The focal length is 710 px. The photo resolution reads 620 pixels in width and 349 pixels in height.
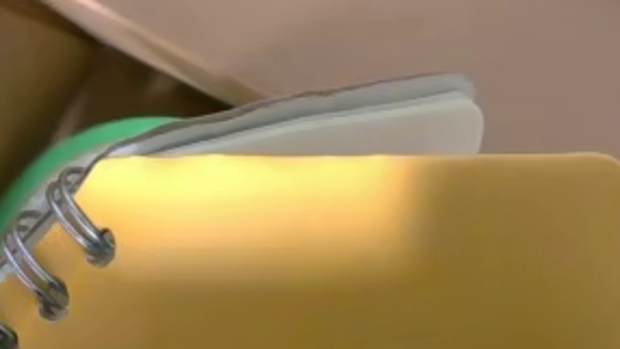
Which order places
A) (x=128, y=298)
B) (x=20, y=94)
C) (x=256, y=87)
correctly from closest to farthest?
1. (x=128, y=298)
2. (x=256, y=87)
3. (x=20, y=94)

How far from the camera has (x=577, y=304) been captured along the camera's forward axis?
84 mm

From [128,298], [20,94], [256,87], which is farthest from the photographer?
[20,94]

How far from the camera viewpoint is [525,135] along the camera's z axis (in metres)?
0.15

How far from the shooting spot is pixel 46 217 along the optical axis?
79 millimetres

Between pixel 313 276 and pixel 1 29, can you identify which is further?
pixel 1 29

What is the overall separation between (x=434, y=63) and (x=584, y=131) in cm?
3.9

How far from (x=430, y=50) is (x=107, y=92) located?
110 mm

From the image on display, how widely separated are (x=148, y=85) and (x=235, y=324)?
0.15 m

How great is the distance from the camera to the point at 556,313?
0.277 ft

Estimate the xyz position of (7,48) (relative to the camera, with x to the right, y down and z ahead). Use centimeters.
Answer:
(-6.2, -2.5, 14.3)

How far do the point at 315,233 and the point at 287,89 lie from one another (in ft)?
0.17

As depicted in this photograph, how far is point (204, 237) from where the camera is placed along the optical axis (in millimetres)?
80

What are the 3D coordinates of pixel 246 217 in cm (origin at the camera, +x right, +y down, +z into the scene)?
(-0.7, 0.5, 8.0)

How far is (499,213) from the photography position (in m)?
0.08

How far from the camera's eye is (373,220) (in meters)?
0.08

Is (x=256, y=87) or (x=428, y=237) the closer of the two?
(x=428, y=237)

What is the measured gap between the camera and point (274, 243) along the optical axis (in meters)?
0.08

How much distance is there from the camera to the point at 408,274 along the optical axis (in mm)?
83

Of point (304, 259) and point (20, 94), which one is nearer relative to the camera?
point (304, 259)

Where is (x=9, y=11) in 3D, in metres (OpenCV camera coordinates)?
(-0.058, -0.031, 0.136)

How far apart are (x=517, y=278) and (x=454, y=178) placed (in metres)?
0.01
